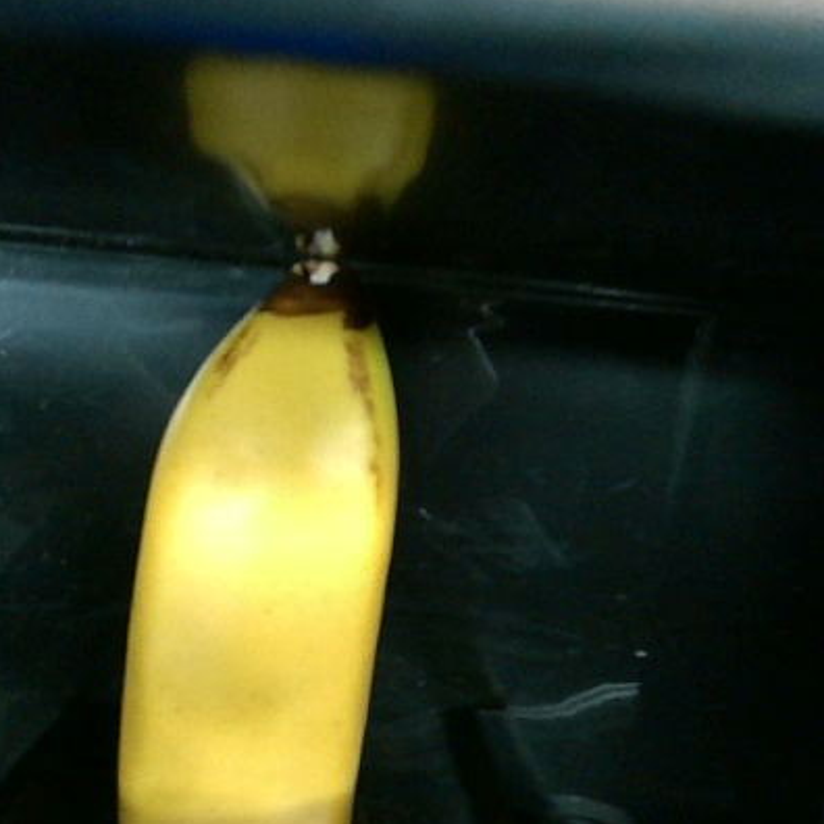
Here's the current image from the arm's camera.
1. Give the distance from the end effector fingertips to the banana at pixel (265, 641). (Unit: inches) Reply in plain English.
3.0 inches in a straight line.
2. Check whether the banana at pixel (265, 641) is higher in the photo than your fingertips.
Yes.
